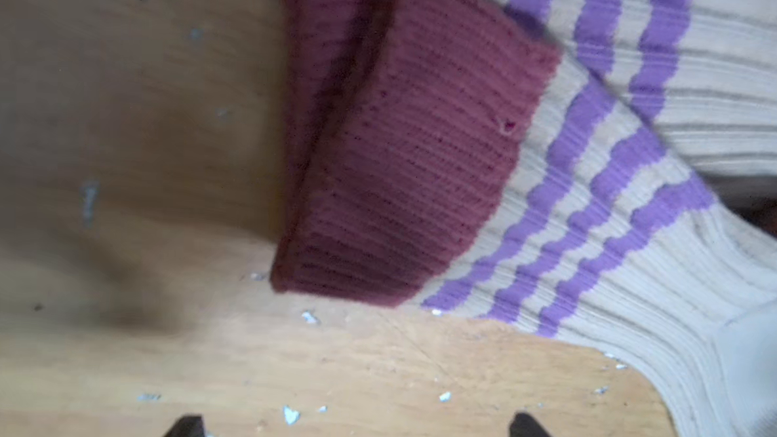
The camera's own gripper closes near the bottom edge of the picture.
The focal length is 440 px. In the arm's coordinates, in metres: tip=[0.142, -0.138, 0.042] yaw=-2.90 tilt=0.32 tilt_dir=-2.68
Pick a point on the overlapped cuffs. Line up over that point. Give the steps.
Overlapped cuffs: at (409, 170)
Going straight down, the gripper lands at: (300, 317)
Gap right in the image ≈ 0.024 m
Gap up in the image ≈ 0.047 m
Image right, in the arm's axes = (cos(yaw), sin(yaw)) = (cos(-2.90), sin(-2.90)) = (-0.971, -0.239)
Image up, in the arm's axes = (-sin(yaw), cos(yaw)) = (0.239, -0.971)
Move = gap right × image right + gap up × image up = 0.024 × (-0.971, -0.239) + 0.047 × (0.239, -0.971) = (-0.012, -0.051) m
Goal = tip + move = (0.142, -0.138) + (-0.012, -0.051) = (0.130, -0.189) m
Length of the move = √((-0.012)² + (-0.051)²) = 0.052 m
Lined up to begin with (within 0.02 m)? 0.052 ≥ 0.02, so no
